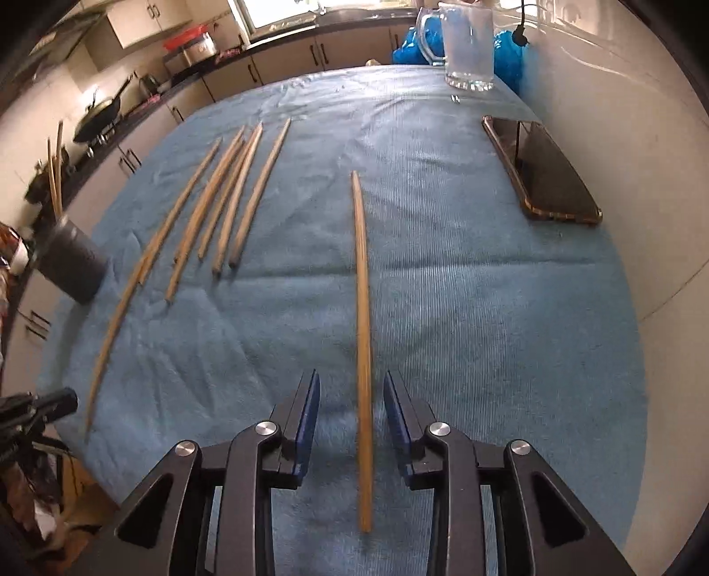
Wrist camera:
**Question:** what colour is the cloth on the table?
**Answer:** Blue

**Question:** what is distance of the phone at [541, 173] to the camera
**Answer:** approx. 17.3 cm

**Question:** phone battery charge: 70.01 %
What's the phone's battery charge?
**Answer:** The phone's battery charge is 70.01 %.

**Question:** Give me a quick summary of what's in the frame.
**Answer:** A gripper's two jaws are on either side of a thin wooden stick on a cloth-covered table, with more sticks, a phone and a clear pitcher further back and a kitchen behind.

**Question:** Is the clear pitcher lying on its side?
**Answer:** No, it's standing upright.

